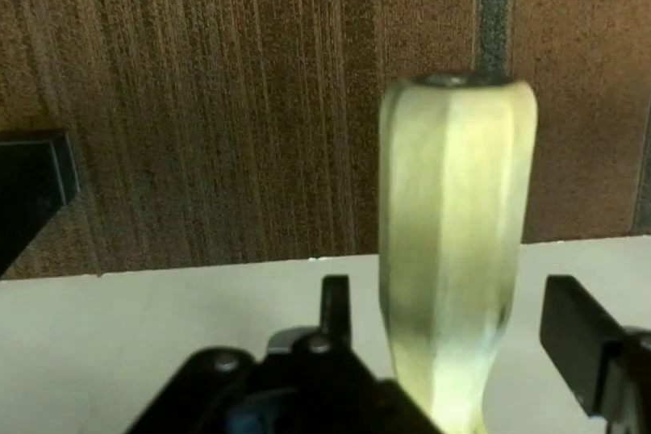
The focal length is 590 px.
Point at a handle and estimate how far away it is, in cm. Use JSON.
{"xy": [458, 219], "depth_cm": 12.7}
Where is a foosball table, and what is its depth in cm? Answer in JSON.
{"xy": [139, 340], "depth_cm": 33.4}
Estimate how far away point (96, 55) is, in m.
0.880
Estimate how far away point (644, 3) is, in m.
0.930
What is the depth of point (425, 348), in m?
0.144
